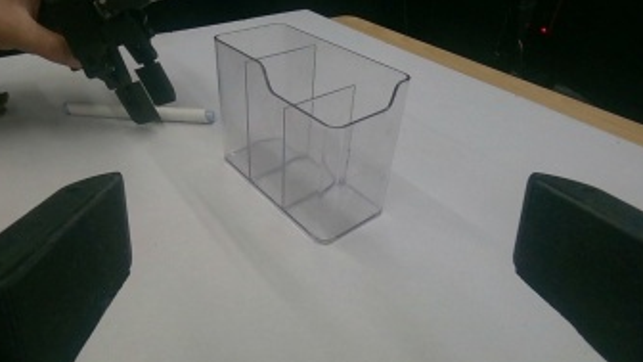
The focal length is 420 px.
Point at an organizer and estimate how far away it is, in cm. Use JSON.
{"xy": [289, 138], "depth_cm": 25.2}
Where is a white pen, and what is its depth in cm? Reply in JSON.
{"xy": [92, 110], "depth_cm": 39.4}
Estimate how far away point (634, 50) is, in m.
1.73
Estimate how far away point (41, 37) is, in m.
0.33
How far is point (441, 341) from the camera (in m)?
0.21
